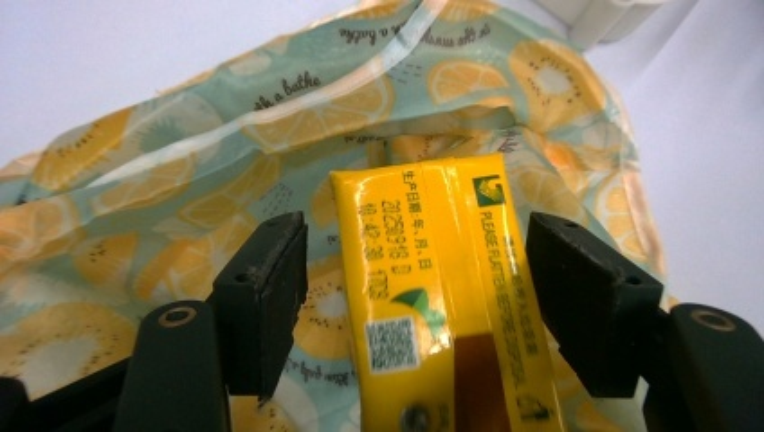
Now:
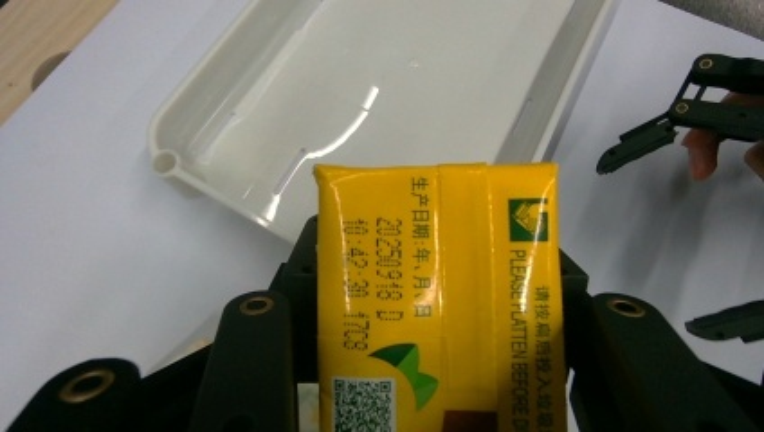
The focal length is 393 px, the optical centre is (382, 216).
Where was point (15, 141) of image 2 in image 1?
out of view
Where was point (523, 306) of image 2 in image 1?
moved
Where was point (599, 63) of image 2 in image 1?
out of view
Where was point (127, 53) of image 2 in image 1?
out of view
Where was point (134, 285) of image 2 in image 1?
out of view
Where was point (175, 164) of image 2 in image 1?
out of view
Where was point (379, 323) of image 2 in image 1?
moved
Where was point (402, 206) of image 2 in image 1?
moved
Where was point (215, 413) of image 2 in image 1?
on the gripper
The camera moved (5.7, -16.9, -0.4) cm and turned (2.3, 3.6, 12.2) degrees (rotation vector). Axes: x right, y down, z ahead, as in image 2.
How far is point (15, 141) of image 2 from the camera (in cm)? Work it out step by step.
Match in image 1: out of view, so can't triangulate
Depth by eye ≈ 24.9 cm
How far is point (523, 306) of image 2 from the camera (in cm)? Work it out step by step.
Match in image 1: it moved, so can't triangulate
Depth by eye ≈ 6.7 cm
